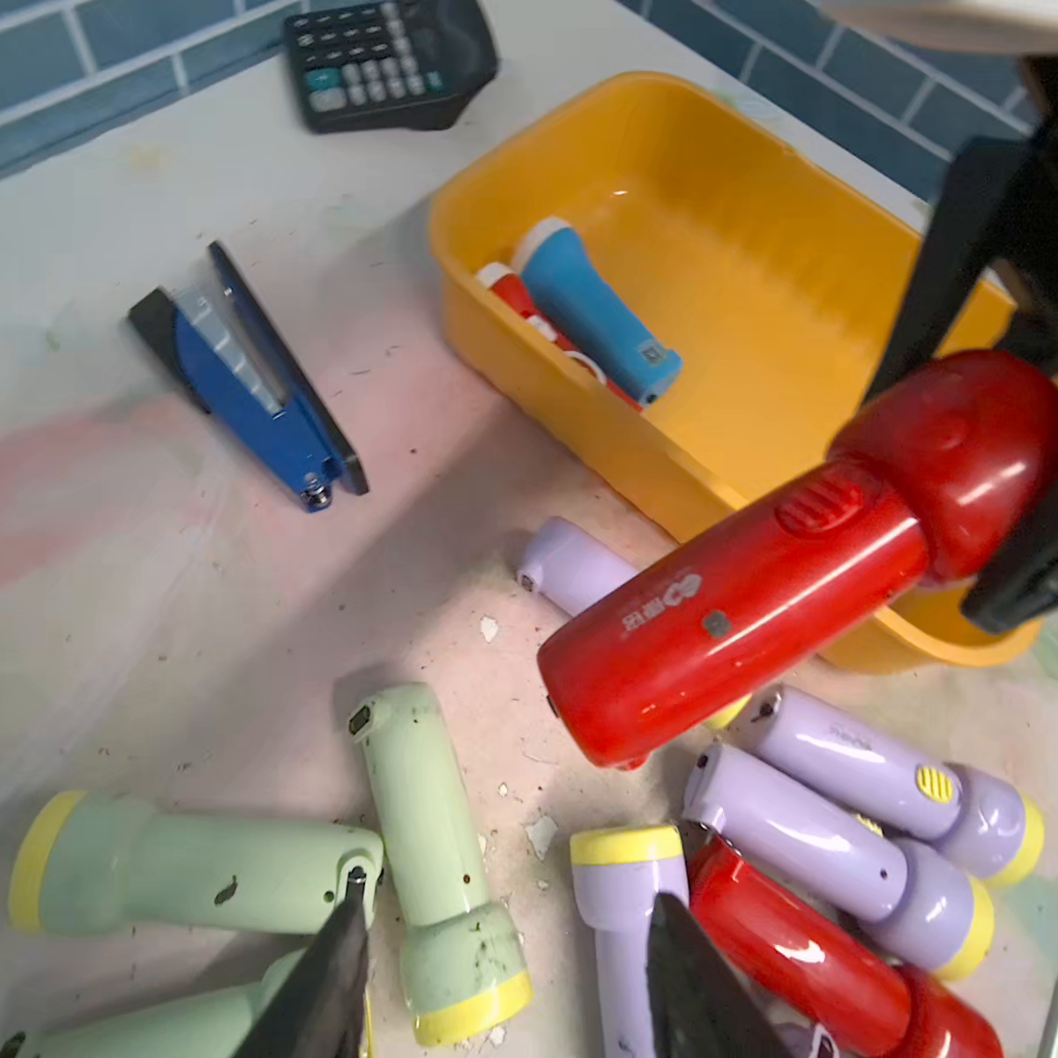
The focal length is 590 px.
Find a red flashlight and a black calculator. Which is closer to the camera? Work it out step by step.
Red flashlight: at (951, 453), depth ≈ 12.0 cm
Black calculator: at (387, 63), depth ≈ 42.2 cm
Depths: 12.0 < 42.2
Closer to the camera: red flashlight
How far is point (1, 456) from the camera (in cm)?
29.5
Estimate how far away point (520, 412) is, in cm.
35.2
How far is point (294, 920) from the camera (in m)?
0.214
